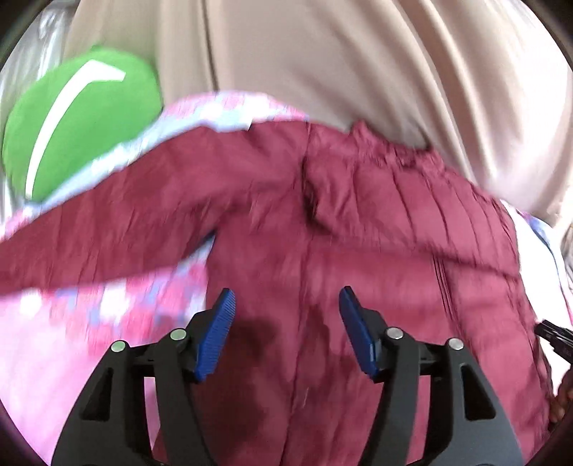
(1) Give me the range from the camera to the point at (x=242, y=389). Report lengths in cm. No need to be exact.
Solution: approximately 11 centimetres
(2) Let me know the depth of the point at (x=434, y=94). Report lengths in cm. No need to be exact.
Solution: approximately 26 centimetres
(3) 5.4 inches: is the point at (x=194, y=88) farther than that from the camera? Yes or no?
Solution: yes
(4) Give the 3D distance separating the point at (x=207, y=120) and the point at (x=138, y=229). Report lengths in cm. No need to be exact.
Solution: approximately 18 centimetres
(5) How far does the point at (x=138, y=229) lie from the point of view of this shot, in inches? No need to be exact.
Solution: approximately 7 inches
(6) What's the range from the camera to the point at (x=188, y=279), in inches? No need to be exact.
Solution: approximately 7 inches
